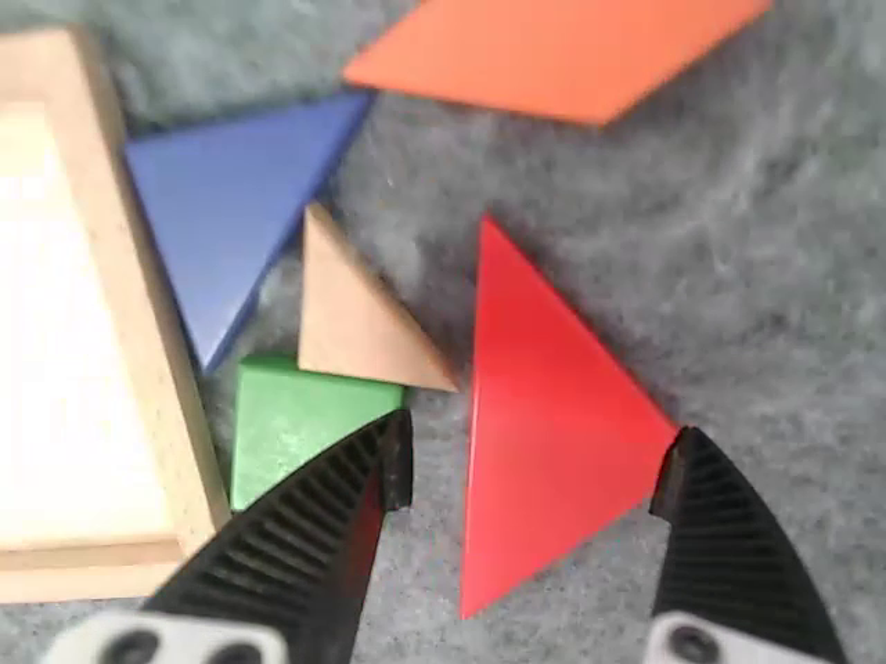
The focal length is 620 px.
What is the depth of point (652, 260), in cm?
12.9
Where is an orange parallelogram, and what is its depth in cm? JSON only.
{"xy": [554, 53], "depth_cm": 11.2}
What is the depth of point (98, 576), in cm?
15.0
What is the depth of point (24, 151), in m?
0.126
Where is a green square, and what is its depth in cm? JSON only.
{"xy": [298, 430], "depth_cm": 13.7}
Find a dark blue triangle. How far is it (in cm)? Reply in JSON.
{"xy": [229, 208], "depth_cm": 12.3}
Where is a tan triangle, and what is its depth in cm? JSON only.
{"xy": [353, 318], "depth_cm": 12.9}
